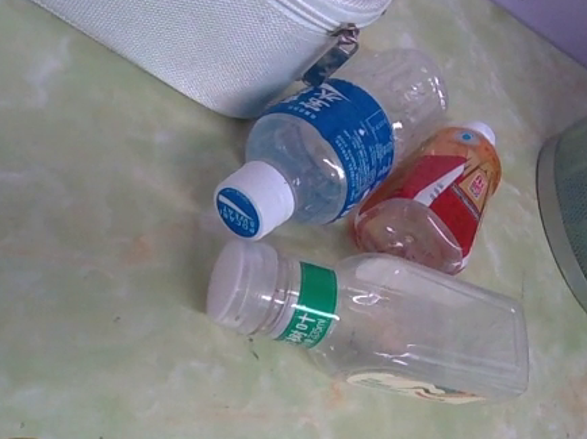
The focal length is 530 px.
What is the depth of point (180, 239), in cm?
24.8
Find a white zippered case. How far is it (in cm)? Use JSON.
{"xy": [229, 22], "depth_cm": 22.5}
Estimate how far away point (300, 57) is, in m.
0.240
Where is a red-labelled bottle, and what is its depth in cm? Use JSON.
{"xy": [421, 218], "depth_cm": 27.5}
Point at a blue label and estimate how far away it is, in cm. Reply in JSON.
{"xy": [340, 110], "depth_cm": 24.6}
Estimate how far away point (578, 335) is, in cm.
43.9
